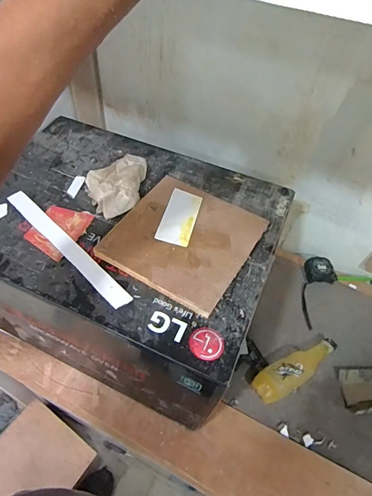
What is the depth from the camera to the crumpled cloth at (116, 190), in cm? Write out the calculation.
Edge pixels: (86, 191), (147, 163)
Actual size across the view ≈ 12.5 cm
Size in pixels = sqrt((147 - 86)^2 + (191 - 163)^2) = 67 px
Focal length ≈ 360 px
Distance = focal length * actual size / size in pixels = 360 * 12.5 / 67 = 67.2 cm
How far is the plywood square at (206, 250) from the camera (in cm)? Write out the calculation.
Edge pixels: (125, 214), (235, 276)
Actual size across the view ≈ 21.1 cm
Size in pixels = sqrt((235 - 125)^2 + (276 - 214)^2) = 126 px
Distance = focal length * actual size / size in pixels = 360 * 21.1 / 126 = 60.3 cm
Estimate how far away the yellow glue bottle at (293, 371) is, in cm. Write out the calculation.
Edge pixels: (256, 393), (335, 342)
Actual size across the view ≈ 20.3 cm
Size in pixels = sqrt((335 - 256)^2 + (393 - 342)^2) = 94 px
Distance = focal length * actual size / size in pixels = 360 * 20.3 / 94 = 77.7 cm
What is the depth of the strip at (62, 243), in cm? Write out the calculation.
Edge pixels: (14, 193), (125, 304)
Actual size across the view ≈ 26.5 cm
Size in pixels = sqrt((125 - 14)^2 + (304 - 193)^2) = 157 px
Distance = focal length * actual size / size in pixels = 360 * 26.5 / 157 = 60.8 cm
